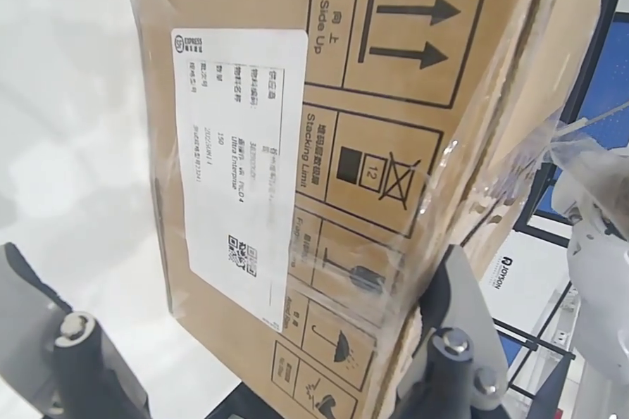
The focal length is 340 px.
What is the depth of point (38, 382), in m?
0.074
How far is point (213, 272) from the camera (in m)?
0.177
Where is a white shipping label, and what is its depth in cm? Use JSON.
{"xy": [239, 166], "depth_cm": 13.6}
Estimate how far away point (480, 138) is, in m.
0.082
